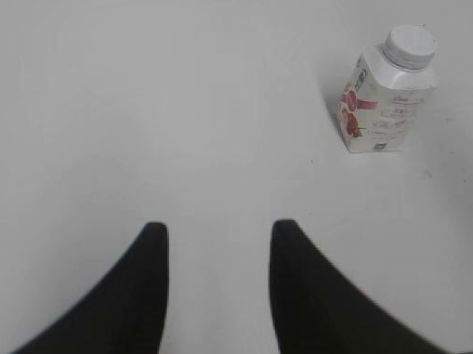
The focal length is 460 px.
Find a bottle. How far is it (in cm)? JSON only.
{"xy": [384, 108], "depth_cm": 38.8}
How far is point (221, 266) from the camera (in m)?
0.356
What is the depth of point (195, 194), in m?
0.399
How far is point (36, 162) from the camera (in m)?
0.418
